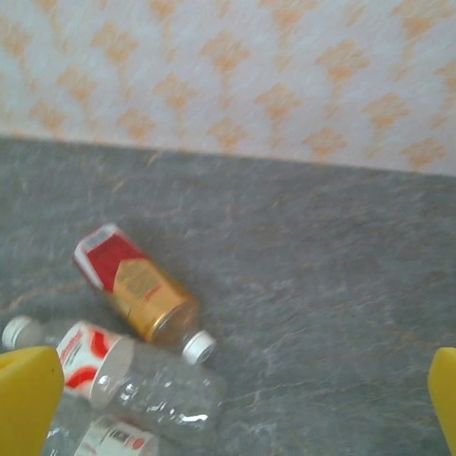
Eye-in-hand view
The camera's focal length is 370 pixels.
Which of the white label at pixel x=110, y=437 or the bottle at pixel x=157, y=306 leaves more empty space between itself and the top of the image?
The white label
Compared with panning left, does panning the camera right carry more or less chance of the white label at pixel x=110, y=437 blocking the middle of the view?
Less
